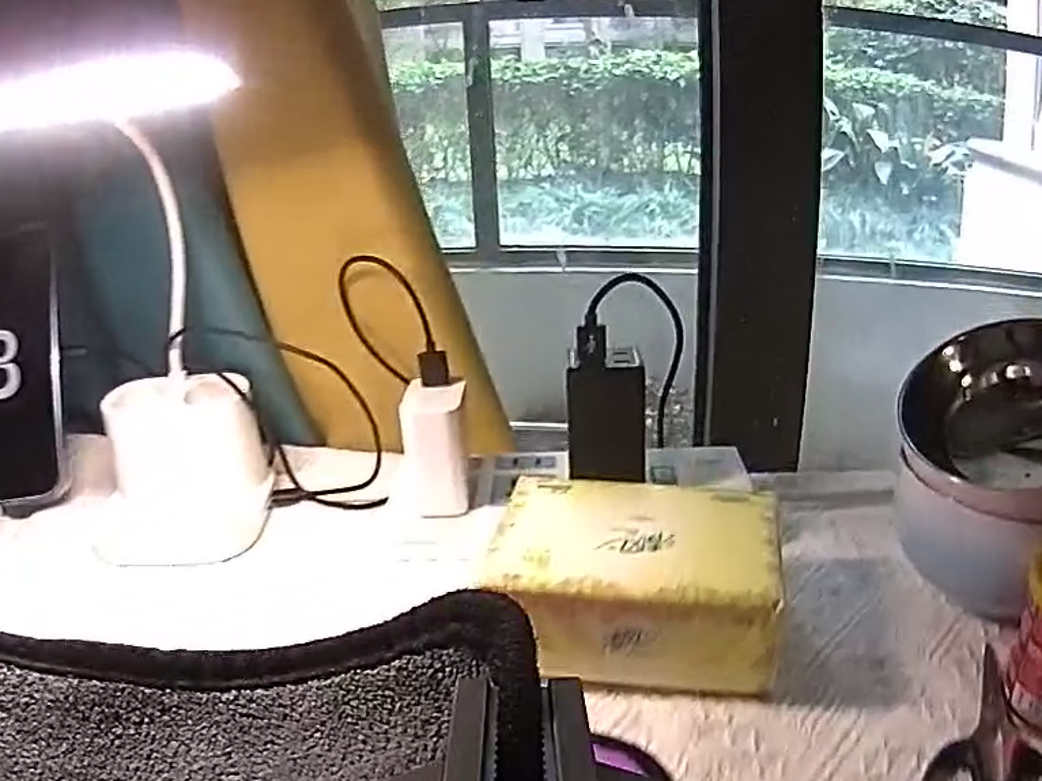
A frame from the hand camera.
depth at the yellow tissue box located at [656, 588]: 31 cm
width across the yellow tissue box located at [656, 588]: 12 cm
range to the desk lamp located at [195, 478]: 45 cm
